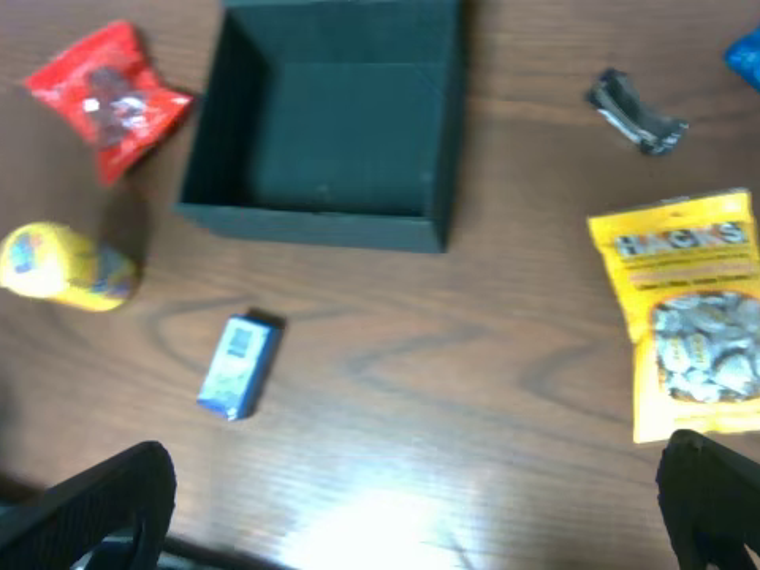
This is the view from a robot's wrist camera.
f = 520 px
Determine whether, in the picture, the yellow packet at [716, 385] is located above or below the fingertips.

In the picture, the yellow packet at [716, 385] is above the fingertips.

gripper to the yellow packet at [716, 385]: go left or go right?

Right, judging by the image.

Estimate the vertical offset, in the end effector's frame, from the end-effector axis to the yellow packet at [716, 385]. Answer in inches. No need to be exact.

Shift 5 in down.

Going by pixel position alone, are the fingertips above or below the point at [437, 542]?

The fingertips appear above the point at [437, 542] in the photo.

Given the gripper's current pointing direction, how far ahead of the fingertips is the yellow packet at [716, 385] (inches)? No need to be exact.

I'd say 8 in.

